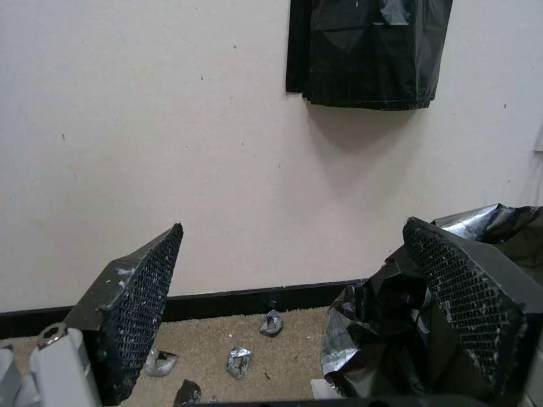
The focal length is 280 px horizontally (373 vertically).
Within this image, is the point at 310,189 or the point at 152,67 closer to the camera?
the point at 152,67

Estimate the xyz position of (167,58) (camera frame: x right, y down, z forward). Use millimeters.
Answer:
(-185, -196, 486)

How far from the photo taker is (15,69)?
46.2cm

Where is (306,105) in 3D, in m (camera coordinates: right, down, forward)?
(0.069, -0.147, 0.542)

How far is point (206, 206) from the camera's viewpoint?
0.59 meters

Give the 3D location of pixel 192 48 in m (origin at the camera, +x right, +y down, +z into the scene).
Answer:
(-0.140, -0.209, 0.486)

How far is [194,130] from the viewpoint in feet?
1.75

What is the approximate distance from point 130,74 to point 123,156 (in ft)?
0.39

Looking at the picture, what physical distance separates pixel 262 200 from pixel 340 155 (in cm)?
18.1

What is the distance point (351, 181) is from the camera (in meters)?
0.61

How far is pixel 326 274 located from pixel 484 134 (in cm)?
43.7

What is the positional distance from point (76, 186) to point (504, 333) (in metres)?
0.65

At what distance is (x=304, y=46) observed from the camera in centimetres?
49.7

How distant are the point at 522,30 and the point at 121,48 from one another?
0.78 meters

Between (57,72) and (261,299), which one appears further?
(261,299)

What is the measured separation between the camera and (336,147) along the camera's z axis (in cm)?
58.1

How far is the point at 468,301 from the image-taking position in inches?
3.53

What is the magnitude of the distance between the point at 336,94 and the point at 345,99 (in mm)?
18

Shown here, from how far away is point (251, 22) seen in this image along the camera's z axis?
0.48 meters

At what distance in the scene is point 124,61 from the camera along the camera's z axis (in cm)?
47.9
